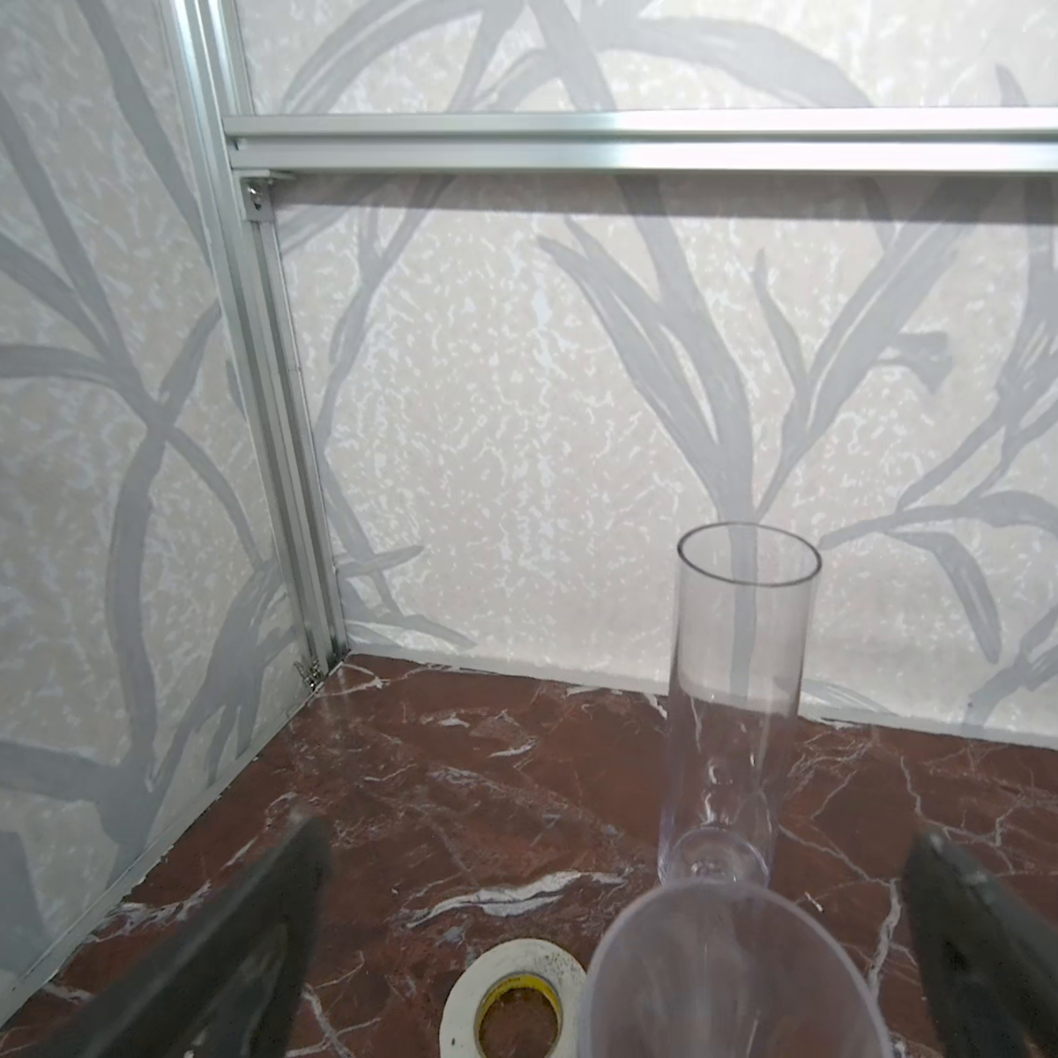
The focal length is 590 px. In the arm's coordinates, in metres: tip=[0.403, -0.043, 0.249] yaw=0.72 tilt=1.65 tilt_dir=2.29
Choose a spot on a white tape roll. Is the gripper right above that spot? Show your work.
White tape roll: pixel (522, 964)
Going straight down, the gripper lands at: (599, 1010)
Offset right in the picture ≈ -0.034 m
Offset up in the picture ≈ 0.137 m
Picture right, in the arm's axes = (cos(yaw), sin(yaw)) = (cos(0.72), sin(0.72)) = (0.752, 0.659)
Picture up, in the arm's axes = (-sin(yaw), cos(yaw)) = (-0.659, 0.752)
Move = offset right · picture right + offset up · picture up = -0.034 · (0.752, 0.659) + 0.137 · (-0.659, 0.752) = (-0.116, 0.081) m
Target = tip + move = (0.403, -0.043) + (-0.116, 0.081) = (0.287, 0.038) m
Length of the move = √((-0.116)² + 0.081²) = 0.141 m
Lined up (within 0.02 m)? 0.141 ≥ 0.02, so no
